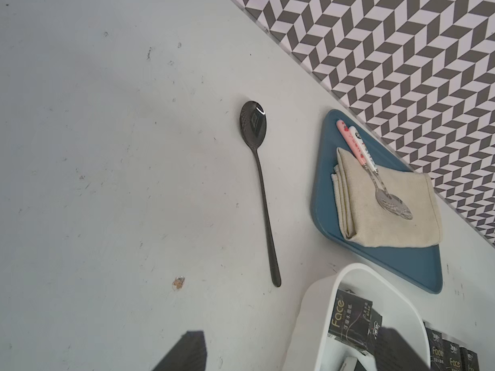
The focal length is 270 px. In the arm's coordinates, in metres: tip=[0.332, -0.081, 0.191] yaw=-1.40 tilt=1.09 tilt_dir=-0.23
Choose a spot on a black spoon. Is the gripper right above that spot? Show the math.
Black spoon: at (253, 115)
Where the gripper would land: (145, 330)
Error right in the picture ≈ 0.078 m
Error up in the picture ≈ 0.230 m
Picture right, in the arm's axes = (cos(yaw), sin(yaw)) = (cos(-1.40), sin(-1.40)) = (0.170, -0.985)
Picture up, in the arm's axes = (-sin(yaw), cos(yaw)) = (0.985, 0.170)
Move = error right × picture right + error up × picture up = 0.078 × (0.170, -0.985) + 0.230 × (0.985, 0.170) = (0.240, -0.038) m
Target = tip + move = (0.332, -0.081) + (0.240, -0.038) = (0.572, -0.119) m
Length of the move = √(0.240² + (-0.038)²) = 0.243 m
Lined up (within 0.02 m)? 0.243 ≥ 0.02, so no
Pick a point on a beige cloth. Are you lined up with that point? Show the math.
Beige cloth: at (371, 227)
Where the gripper would land: (145, 330)
Error right in the picture ≈ 0.287 m
Error up in the picture ≈ 0.129 m
Picture right, in the arm's axes = (cos(yaw), sin(yaw)) = (cos(-1.40), sin(-1.40)) = (0.170, -0.985)
Picture up, in the arm's axes = (-sin(yaw), cos(yaw)) = (0.985, 0.170)
Move = error right × picture right + error up × picture up = 0.287 × (0.170, -0.985) + 0.129 × (0.985, 0.170) = (0.176, -0.261) m
Target = tip + move = (0.332, -0.081) + (0.176, -0.261) = (0.508, -0.342) m
Length of the move = √(0.176² + (-0.261)²) = 0.315 m
Lined up (within 0.02 m)? 0.315 ≥ 0.02, so no
